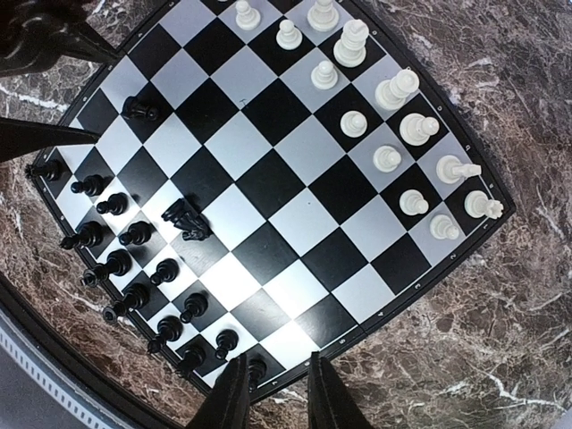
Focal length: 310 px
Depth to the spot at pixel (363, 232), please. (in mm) Its depth is about 187mm.
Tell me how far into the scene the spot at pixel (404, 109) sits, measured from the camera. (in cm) The spot at pixel (404, 109) sits about 17.1cm away.
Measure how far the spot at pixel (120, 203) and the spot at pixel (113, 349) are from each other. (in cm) Roughly 15.2cm.
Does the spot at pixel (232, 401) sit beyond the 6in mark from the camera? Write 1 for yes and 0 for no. 0
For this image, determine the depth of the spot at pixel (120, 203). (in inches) That's 7.8in.
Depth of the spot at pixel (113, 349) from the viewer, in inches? About 9.7in.
